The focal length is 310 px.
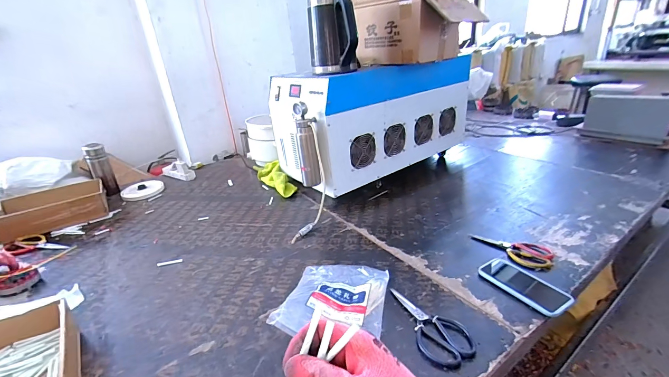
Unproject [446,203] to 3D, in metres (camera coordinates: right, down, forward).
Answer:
(0.384, 0.051, 1.075)

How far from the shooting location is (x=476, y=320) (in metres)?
0.603

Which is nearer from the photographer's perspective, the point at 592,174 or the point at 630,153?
the point at 592,174

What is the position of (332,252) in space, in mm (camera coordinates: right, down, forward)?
(-6, 174, 851)

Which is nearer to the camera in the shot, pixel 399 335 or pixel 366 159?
pixel 399 335

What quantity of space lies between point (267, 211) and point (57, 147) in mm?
1314

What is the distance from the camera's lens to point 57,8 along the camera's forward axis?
144.8 centimetres

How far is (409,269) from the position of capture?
0.756m

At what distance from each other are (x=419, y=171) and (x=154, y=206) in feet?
3.546

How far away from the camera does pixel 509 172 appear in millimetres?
1273

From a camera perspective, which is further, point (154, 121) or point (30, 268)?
point (154, 121)

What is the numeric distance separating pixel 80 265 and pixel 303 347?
3.048 feet

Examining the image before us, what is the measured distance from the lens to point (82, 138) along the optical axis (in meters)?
1.645

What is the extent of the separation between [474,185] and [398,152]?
31.5 cm

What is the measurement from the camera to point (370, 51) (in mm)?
1096

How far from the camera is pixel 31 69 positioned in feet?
4.833

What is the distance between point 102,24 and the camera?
5.111 feet

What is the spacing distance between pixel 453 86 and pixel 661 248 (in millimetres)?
1099

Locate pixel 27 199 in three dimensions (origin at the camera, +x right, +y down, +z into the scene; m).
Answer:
(-1.121, 0.041, 1.146)

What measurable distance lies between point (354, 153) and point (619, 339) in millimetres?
1146

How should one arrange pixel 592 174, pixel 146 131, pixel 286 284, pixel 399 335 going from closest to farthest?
pixel 399 335, pixel 286 284, pixel 592 174, pixel 146 131

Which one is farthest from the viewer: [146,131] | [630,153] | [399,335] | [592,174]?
[146,131]

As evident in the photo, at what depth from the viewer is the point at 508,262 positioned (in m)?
0.726
